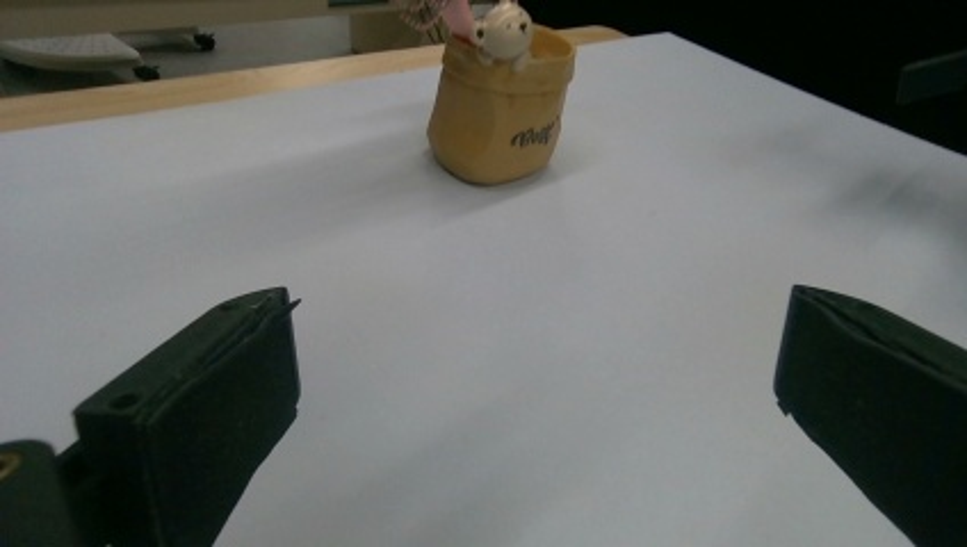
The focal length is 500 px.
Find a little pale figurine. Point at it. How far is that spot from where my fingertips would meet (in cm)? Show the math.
Where the fingertips would meet: at (526, 306), depth ≈ 11.4 cm
Little pale figurine: at (502, 37), depth ≈ 24.4 cm
Ahead = object depth - fingertip depth = 24.4 - 11.4 = 13.0 cm
Right of the fingertips ≈ 0.0 cm
Down from the fingertips ≈ -12.4 cm
Straight-line distance = √(ahead² + right² + down²) = √(13.0² + 0.0² + (-12.4)²) = 18.0 cm
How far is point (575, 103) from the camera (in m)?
0.43
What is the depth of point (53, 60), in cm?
142.9
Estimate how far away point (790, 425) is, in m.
0.21
